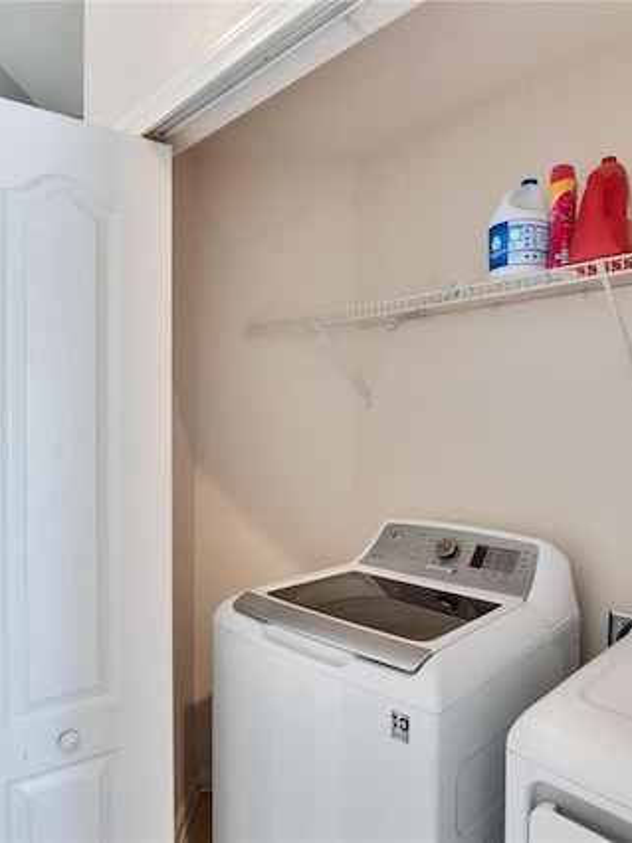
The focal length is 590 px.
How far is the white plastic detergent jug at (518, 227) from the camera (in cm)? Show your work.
Edges: (523, 178), (523, 274)
Real size: about 23.3 cm
Apparent size = 274 - 178 = 96 px
Depth = focal length * real size / apparent size = 590 * 23.3 / 96 = 143.2 cm
